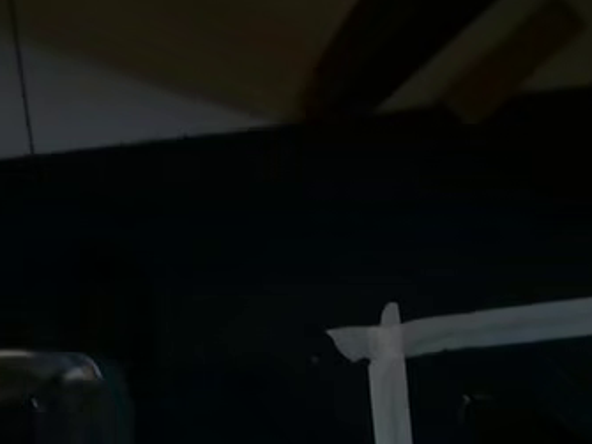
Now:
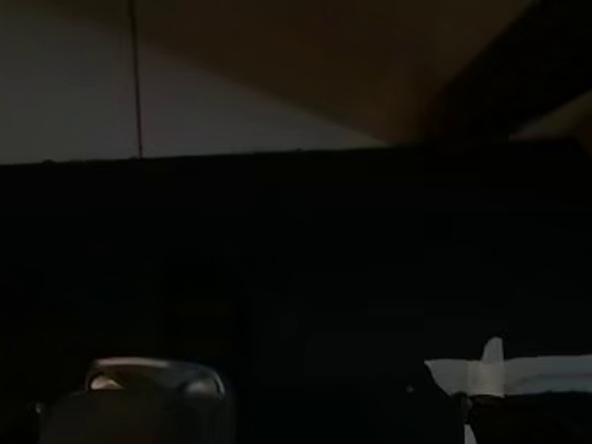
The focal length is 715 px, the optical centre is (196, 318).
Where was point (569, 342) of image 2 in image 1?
[459, 300]
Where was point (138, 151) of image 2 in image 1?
[30, 148]
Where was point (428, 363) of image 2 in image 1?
[329, 332]
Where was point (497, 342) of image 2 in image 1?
[393, 306]
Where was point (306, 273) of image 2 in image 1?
[205, 255]
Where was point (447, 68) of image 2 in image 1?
[322, 47]
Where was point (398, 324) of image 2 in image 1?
[298, 297]
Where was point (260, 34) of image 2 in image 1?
[139, 26]
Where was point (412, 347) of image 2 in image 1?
[313, 318]
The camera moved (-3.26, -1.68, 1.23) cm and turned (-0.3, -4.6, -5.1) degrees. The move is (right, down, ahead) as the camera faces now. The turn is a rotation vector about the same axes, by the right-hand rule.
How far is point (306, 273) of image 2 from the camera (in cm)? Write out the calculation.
In image 1: (205, 255)
Lens distortion: small
Corrected for the turn = (205, 255) rotated by (0.3, 4.6, 5.1) degrees = (268, 255)
Disparity in x = 268 - 306 = -38 px
Pixels from centre = 268 - 196 = 72 px
Depth = (focal length × move right - pixels from centre × move ahead) / disparity = (715 × (-3.26) - 72 × 1.23) / (-38) = (-2330.9 - 88.56) / (-38) = -2419.46 / (-38) = 63.7 cm
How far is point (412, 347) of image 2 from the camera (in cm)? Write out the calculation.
In image 1: (313, 318)
Lens distortion: small
Corrected for the turn = (313, 318) rotated by (0.3, 4.6, 5.1) degrees = (372, 327)
Disparity in x = 372 - 412 = -40 px
Pixels from centre = 372 - 196 = 176 px
Depth = (focal length × move right - pixels from centre × move ahead) / disparity = (715 × (-3.26) - 176 × 1.23) / (-40) = (-2330.9 - 216.48) / (-40) = -2547.38 / (-40) = 63.7 cm
